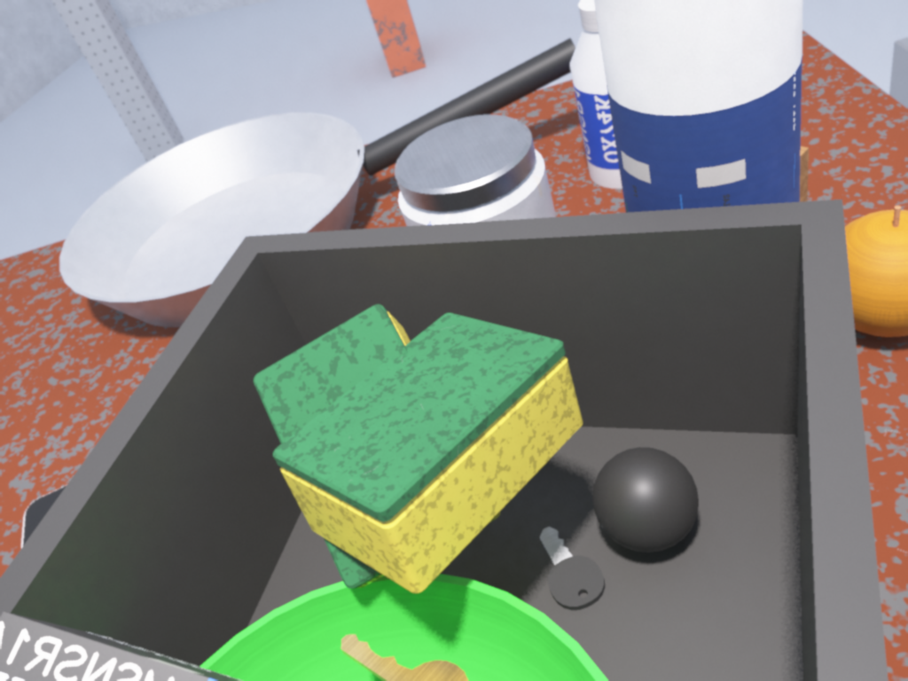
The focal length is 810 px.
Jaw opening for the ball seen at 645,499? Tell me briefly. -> About 4.1 centimeters across.
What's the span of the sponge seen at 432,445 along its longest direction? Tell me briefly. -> It's 10.2 centimeters long.
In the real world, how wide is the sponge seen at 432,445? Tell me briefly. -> 6.9 centimeters, roughly.
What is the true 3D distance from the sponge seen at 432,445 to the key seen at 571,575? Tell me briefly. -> About 12.0 centimeters, straight-line.
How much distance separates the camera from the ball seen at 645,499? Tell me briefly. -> The ball seen at 645,499 sits about 31.5 centimeters away.
